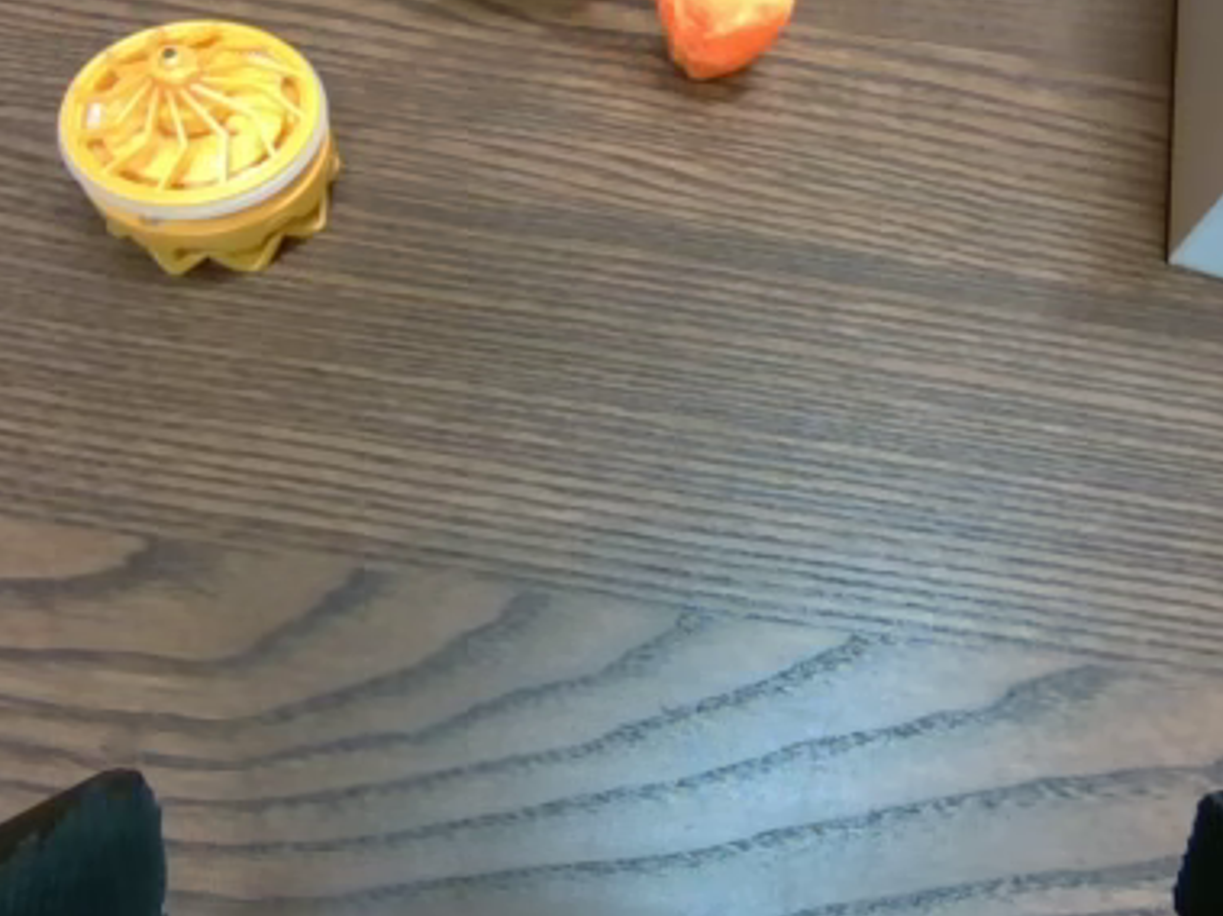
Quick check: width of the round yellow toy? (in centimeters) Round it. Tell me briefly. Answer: 5 cm
